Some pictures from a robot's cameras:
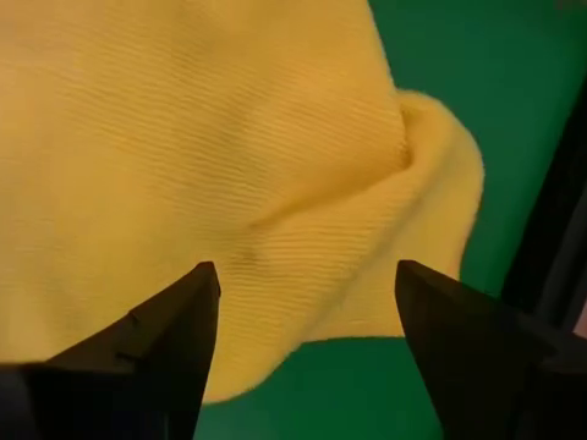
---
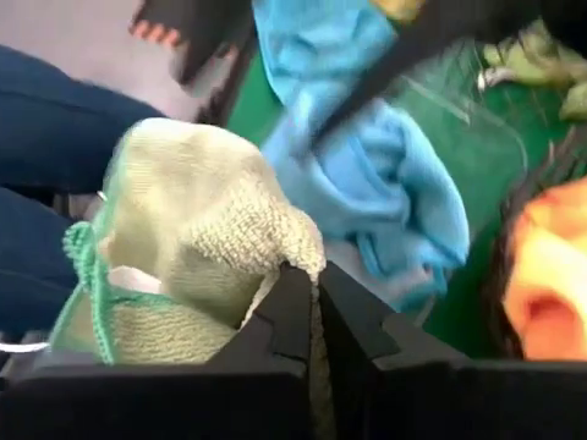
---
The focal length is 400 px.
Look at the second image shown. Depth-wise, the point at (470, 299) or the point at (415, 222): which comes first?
the point at (415, 222)

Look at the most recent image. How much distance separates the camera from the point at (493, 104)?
16.2 inches

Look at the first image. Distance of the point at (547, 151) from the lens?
6.2 inches

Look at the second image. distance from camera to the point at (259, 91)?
16.2 inches

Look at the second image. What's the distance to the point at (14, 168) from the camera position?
20.1 inches

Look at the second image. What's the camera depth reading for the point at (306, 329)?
2.7 inches

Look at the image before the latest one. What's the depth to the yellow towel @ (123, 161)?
4.8 inches

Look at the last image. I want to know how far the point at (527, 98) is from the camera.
16.1 inches

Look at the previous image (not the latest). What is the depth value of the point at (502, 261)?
6.4 inches

